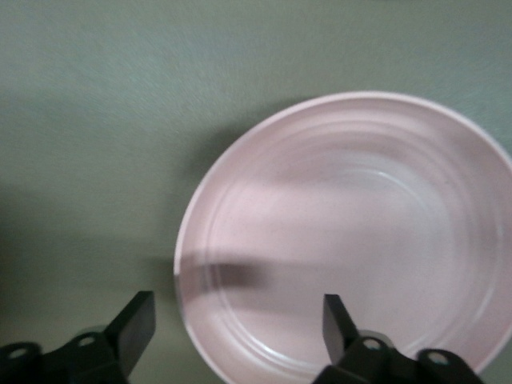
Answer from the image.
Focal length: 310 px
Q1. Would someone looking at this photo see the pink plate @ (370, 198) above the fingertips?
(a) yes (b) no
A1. (a)

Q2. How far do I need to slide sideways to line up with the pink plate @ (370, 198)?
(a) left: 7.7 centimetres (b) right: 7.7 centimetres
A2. (b)

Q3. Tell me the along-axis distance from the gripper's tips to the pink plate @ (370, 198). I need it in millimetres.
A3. 24 millimetres

